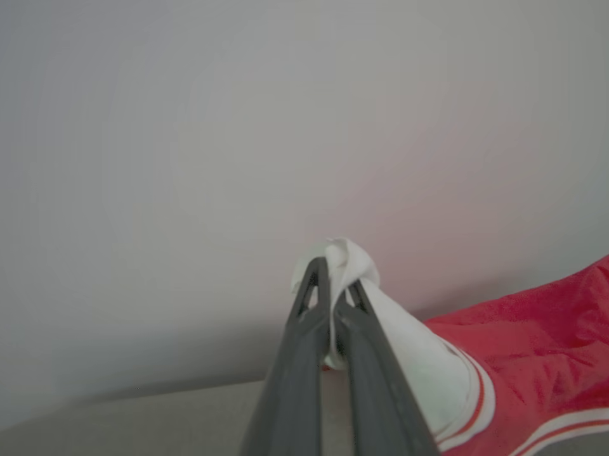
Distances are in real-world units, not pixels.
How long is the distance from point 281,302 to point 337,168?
0.603 ft

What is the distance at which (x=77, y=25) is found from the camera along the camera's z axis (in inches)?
8.52

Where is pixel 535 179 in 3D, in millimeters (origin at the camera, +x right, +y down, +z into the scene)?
(256, -55, 319)

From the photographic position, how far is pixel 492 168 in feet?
1.005

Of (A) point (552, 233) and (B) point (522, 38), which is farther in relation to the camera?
(A) point (552, 233)

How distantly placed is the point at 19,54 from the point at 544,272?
599 mm

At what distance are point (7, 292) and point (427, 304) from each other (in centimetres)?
48.7

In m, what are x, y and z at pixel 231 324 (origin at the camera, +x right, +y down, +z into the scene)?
(-0.091, 0.122, 0.395)

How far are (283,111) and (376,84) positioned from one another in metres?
0.079

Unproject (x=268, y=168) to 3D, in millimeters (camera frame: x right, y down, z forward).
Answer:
(-32, -53, 285)

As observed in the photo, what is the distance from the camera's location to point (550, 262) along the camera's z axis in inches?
15.70

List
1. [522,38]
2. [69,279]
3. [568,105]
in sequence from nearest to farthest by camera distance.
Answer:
[522,38] < [568,105] < [69,279]

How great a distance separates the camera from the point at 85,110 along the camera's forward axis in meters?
0.246

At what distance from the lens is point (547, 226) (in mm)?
359

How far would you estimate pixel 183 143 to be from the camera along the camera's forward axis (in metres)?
0.266

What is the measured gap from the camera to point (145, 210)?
29.7 centimetres

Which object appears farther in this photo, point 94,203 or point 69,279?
point 69,279

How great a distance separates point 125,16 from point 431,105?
0.236 meters

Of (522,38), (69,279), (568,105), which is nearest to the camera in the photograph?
(522,38)

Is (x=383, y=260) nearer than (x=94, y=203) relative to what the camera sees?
No

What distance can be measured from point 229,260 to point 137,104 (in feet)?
0.539

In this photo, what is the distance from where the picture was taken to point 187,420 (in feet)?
0.938

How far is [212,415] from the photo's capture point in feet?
0.947
